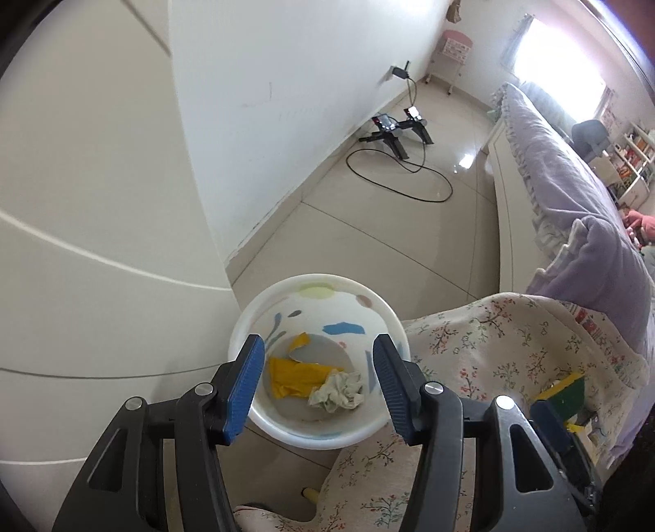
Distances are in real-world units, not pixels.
| pixel 409,281 to pixel 351,243 straight line | 21 cm |
| pixel 378,100 or pixel 163,418 in front | pixel 163,418 |
| line length pixel 163,418 to pixel 399,71 | 136 cm |
| pixel 399,71 distance from viewpoint | 85 cm |
| pixel 409,281 distance from lens | 71 cm |
| dist pixel 374,402 to pixel 475,364 | 13 cm |
| depth to pixel 351,243 | 73 cm |
